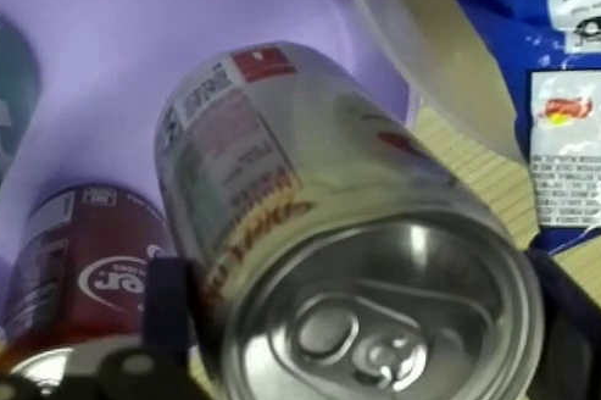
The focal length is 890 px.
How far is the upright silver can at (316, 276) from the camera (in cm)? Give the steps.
Real size ≈ 5.0 cm
Edge pixels: (221, 378), (428, 158)
Apparent size = sqrt((428 - 221)^2 + (378 - 158)^2) = 302 px
Depth = focal length * real size / apparent size = 890 * 5.0 / 302 = 14.7 cm
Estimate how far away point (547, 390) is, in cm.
14.4
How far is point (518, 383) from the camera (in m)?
0.144
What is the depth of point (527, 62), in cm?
22.7
